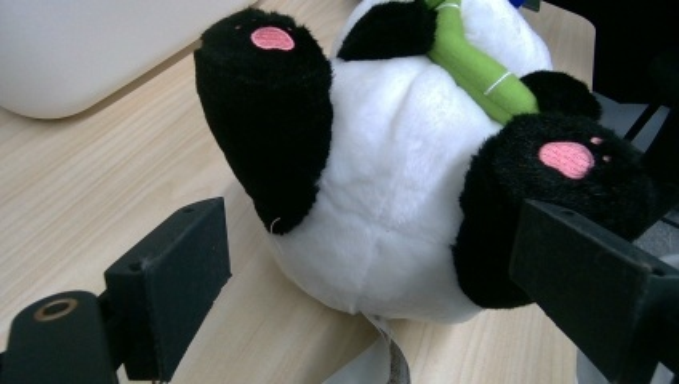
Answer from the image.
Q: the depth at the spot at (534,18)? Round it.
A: roughly 41 cm
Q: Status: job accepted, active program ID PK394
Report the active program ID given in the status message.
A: PK394
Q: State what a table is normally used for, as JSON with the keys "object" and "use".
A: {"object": "table", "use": "supporting items for work or eating"}
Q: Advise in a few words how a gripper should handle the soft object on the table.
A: Grip gently, without pulling the fur.
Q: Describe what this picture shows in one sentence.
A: A black-and-white plush panda with pink paw pads and a green stalk-like piece lies on a light wood-grain table, with two dark gripper jaws in the foreground.
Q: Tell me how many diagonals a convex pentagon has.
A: A convex pentagon has five diagonals.
